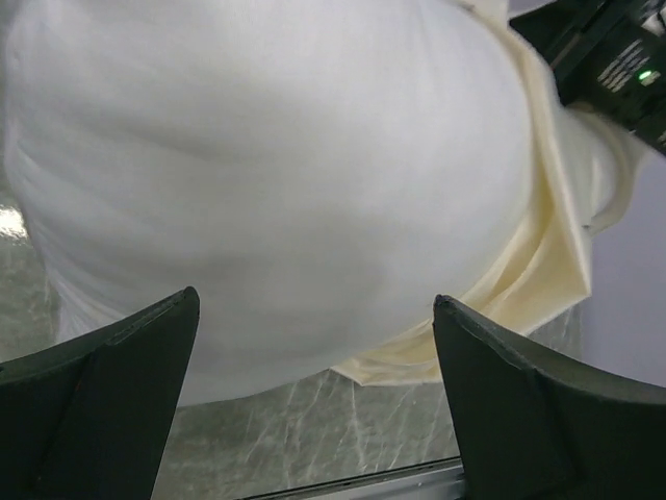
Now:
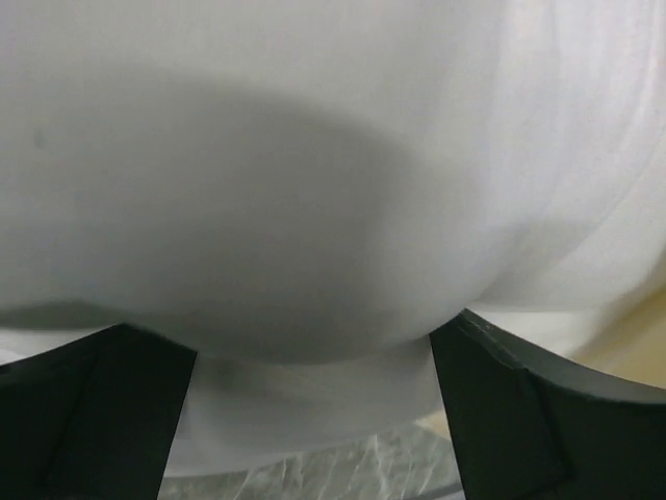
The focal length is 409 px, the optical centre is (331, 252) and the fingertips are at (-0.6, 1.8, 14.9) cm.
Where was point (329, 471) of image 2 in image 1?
[320, 441]
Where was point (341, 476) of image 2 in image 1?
[329, 446]
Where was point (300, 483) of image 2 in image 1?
[297, 449]
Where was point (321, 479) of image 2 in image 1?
[313, 447]
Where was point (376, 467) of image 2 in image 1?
[355, 442]
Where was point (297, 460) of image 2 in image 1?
[296, 429]
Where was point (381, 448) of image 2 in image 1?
[359, 426]
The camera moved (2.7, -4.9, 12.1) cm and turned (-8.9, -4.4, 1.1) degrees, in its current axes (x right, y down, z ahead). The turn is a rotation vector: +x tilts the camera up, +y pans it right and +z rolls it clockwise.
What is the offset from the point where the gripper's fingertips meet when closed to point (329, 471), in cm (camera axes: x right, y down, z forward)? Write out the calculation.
Match in image 1: (320, 441)
Lens distortion: small
Without the rotation = (320, 441) rotated by (8.9, 4.4, -1.1) degrees = (354, 369)
Shift in y = 369 - 471 = -102 px
Pixels from centre = 369 - 252 = 117 px
Depth = (focal length · move down - pixels from centre · move ahead) / shift = (409 · (-4.9) - 117 · 12.1) / (-102) = (-2004.1 - 1415.7) / (-102) = -3419.8 / (-102) = 33.5 cm
Right of the camera ≈ -0.2 cm
Down from the camera ≈ 18.1 cm
From the fingertips = (right, down, depth) - fingertips = (-0.2, 18.1, 33.5) - (-0.6, 1.8, 14.9) = (0.4, 16.3, 18.6) cm
Between the fingers? no
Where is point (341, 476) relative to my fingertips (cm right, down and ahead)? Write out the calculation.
Match in image 1: (329, 446)
Lens distortion: small
Without the rotation = (329, 446) rotated by (8.9, 4.4, -1.1) degrees = (363, 373)
Shift in y = 373 - 476 = -103 px
Pixels from centre = 373 - 252 = 121 px
Depth = (focal length · move down - pixels from centre · move ahead) / shift = (409 · (-4.9) - 121 · 12.1) / (-103) = (-2004.1 - 1464.1) / (-103) = -3468.2 / (-103) = 33.7 cm
Right of the camera ≈ 0.9 cm
Down from the camera ≈ 18.7 cm
From the fingertips = (right, down, depth) - fingertips = (0.9, 18.7, 33.7) - (-0.6, 1.8, 14.9) = (1.5, 16.9, 18.8) cm
Between the fingers? no
